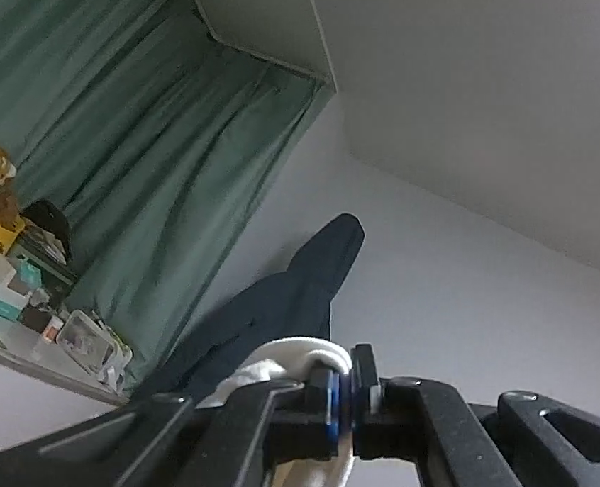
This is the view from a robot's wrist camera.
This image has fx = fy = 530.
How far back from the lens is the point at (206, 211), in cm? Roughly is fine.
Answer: 177 cm.
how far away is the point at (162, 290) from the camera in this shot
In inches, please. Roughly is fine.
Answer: 67 in.
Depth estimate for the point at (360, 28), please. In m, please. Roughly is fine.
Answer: 1.58 m.
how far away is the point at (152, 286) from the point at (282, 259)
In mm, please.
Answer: 572 mm.
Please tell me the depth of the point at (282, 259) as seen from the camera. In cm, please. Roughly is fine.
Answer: 209 cm.
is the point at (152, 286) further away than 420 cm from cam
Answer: No.
